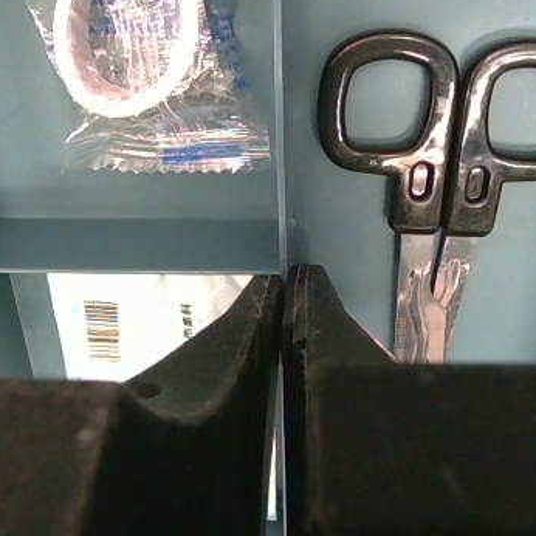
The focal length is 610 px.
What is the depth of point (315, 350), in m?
0.089
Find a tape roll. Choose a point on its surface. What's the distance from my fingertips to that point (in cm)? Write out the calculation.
Where the fingertips would meet: pixel (287, 275), depth ≈ 14.9 cm
Tape roll: pixel (152, 78), depth ≈ 13.0 cm
Forward = object depth − fingertip depth = 13.0 − 14.9 = -1.9 cm
Right of the fingertips ≈ -2.8 cm
Down from the fingertips ≈ -4.4 cm
Distance = √(forward² + right² + down²) = √((-1.9)² + (-2.8)² + (-4.4)²) = 5.6 cm
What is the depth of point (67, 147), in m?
0.144
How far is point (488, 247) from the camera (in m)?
0.160
